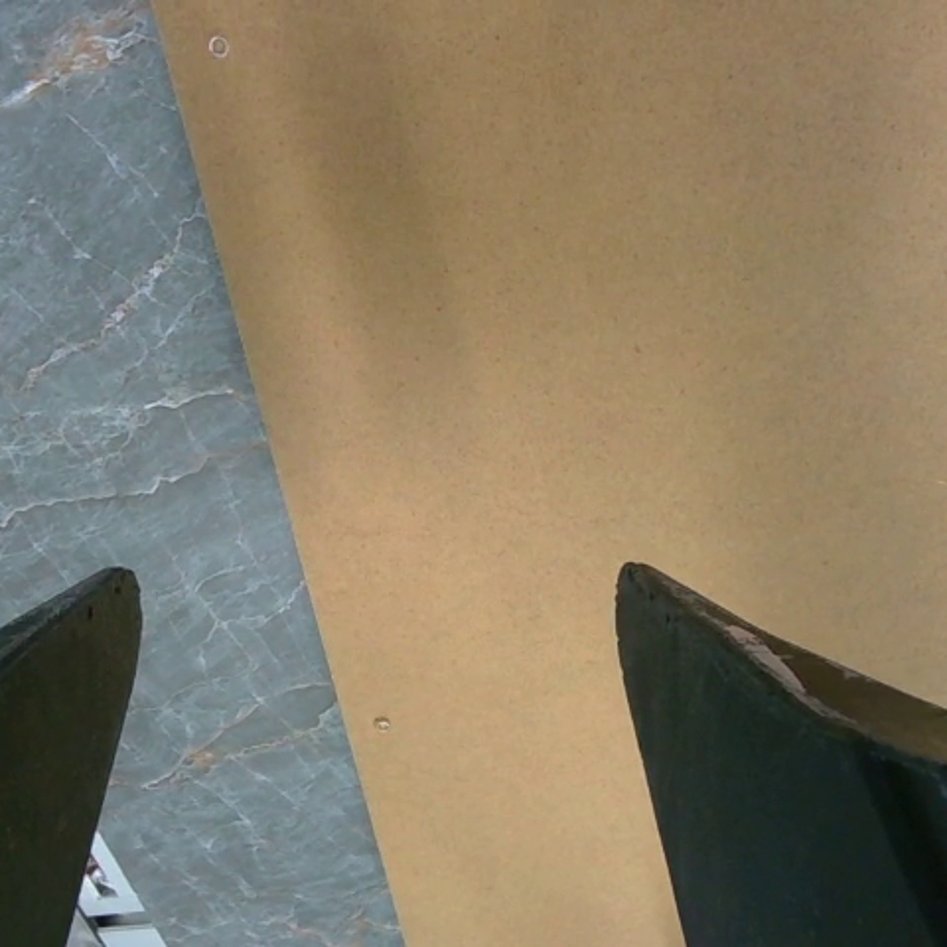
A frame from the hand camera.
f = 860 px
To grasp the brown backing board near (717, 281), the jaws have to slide right.
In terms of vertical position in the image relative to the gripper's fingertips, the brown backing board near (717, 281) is further up.
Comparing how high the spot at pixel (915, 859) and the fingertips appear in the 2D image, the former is lower.
